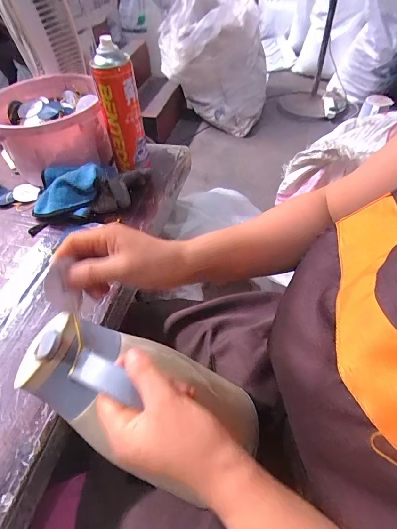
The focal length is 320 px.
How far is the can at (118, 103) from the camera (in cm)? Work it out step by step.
Edges: (104, 34), (134, 170)
Real span: about 23.8 cm
Apparent span = sqrt((134 - 104)^2 + (170 - 34)^2) = 139 px
Distance = focal length * real span / apparent span = 320 * 23.8 / 139 = 54.8 cm
